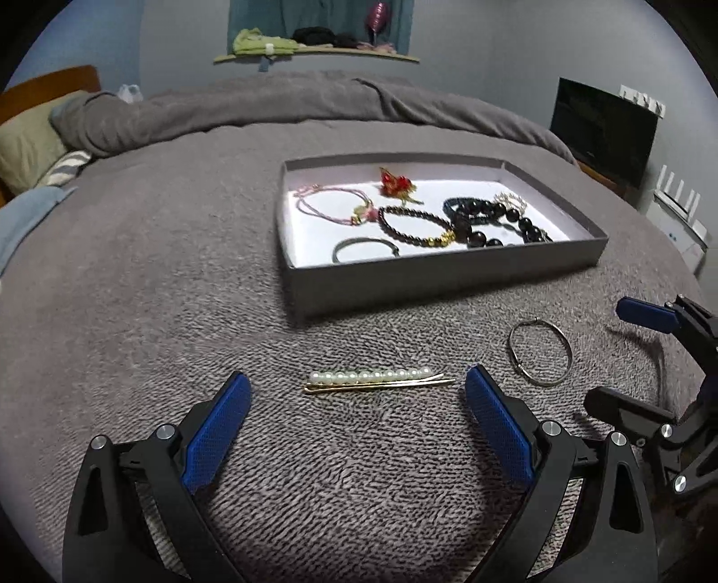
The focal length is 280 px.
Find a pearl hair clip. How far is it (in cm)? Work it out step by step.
Pixel: (402, 377)
Edges: (305, 383), (444, 374)
Span in the image = sqrt((444 - 305)^2 + (383 - 374)^2) = 139 px
Real span: about 6.5 cm
Depth = focal length * real span / span in the image = 280 * 6.5 / 139 = 13.1 cm
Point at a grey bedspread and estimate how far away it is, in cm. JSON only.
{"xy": [146, 290], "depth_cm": 15.7}
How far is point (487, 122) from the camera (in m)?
0.644
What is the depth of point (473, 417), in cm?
10.6
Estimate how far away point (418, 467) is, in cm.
8.9
